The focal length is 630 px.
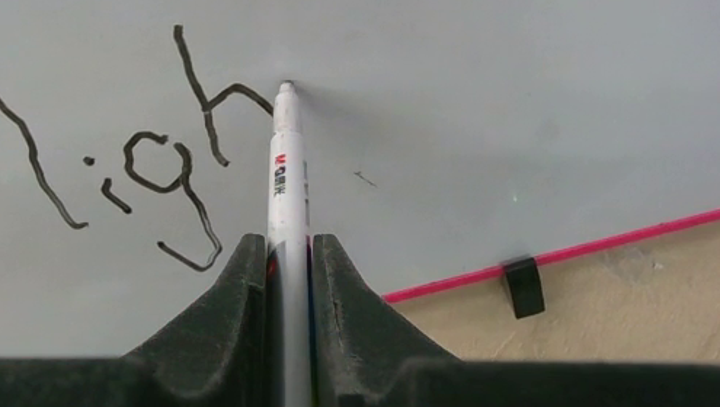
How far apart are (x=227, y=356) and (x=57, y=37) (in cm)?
14.0

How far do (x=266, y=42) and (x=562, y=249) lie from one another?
15.2 cm

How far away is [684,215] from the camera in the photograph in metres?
0.265

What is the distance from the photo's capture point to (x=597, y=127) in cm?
22.7

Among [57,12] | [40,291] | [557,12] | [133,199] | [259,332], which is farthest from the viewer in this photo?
[40,291]

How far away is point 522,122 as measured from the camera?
222 mm

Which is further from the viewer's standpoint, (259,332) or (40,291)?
(40,291)

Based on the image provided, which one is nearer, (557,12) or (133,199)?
(557,12)

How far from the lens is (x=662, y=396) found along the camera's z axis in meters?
0.035

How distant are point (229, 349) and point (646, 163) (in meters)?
0.205

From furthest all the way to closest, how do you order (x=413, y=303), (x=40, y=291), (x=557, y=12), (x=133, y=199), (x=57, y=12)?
(x=413, y=303), (x=40, y=291), (x=133, y=199), (x=557, y=12), (x=57, y=12)

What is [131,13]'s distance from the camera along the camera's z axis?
17.5 centimetres

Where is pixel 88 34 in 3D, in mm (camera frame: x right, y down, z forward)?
(-80, -50, 176)

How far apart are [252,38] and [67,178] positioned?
8.3 centimetres

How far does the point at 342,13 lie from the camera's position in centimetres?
18.5

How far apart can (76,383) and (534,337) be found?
279 millimetres

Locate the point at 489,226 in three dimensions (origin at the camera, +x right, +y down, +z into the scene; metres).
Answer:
(0.050, 0.009, 0.253)

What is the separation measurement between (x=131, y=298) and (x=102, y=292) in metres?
0.012

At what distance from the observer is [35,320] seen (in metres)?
0.253

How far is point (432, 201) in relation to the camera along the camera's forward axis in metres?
0.240

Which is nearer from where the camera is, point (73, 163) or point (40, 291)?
point (73, 163)

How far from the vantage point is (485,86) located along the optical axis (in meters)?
0.210

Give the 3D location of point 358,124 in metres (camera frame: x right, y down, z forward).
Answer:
(-0.001, -0.027, 0.212)
